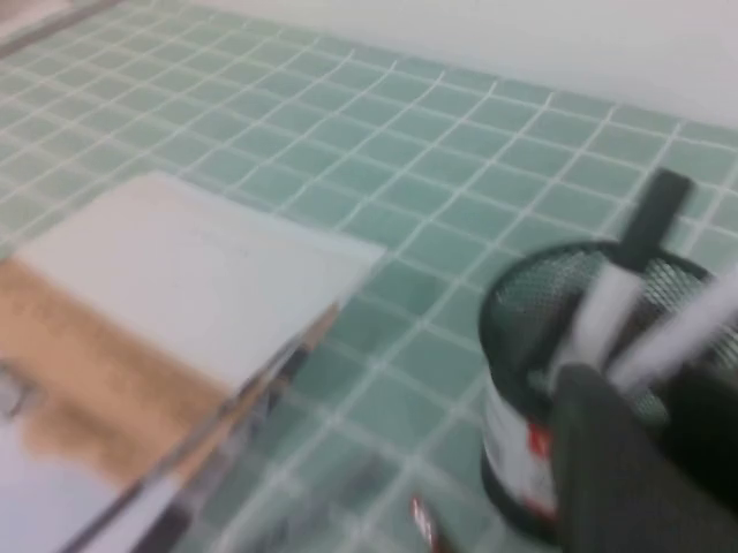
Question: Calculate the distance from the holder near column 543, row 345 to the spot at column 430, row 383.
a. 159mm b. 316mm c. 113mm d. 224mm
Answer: c

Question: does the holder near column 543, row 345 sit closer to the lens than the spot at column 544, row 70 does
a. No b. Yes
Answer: b

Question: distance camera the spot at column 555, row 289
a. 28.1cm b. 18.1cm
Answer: a

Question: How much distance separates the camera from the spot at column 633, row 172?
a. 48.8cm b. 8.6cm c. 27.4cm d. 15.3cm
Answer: a

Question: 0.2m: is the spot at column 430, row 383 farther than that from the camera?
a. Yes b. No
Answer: a

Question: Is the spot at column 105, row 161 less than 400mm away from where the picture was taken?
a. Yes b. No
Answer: b

